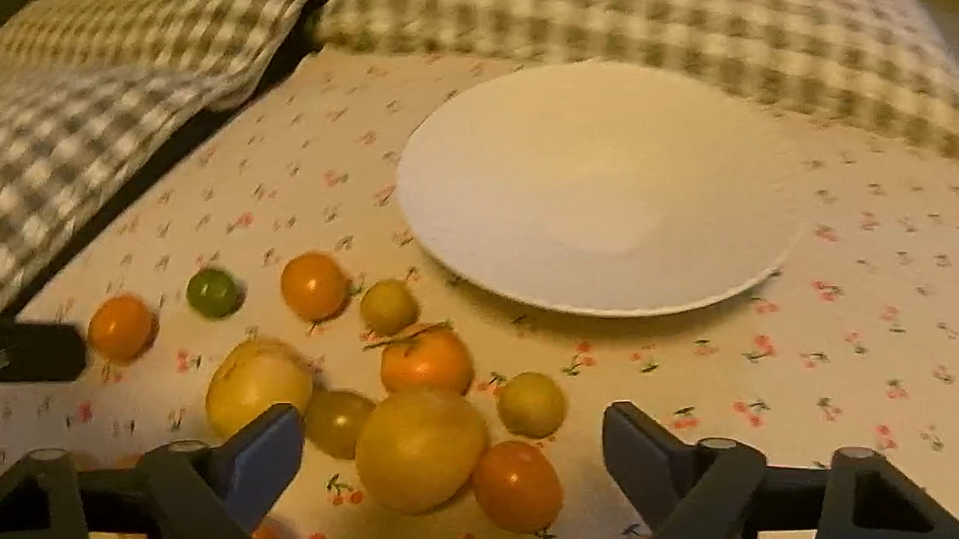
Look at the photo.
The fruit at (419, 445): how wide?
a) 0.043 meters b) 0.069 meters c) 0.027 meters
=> a)
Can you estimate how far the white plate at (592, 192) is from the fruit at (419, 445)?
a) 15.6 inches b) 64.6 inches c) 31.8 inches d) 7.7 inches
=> d)
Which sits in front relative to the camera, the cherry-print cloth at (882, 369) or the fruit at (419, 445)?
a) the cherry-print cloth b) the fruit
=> b)
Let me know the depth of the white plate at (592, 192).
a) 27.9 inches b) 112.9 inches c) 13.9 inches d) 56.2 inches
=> c)
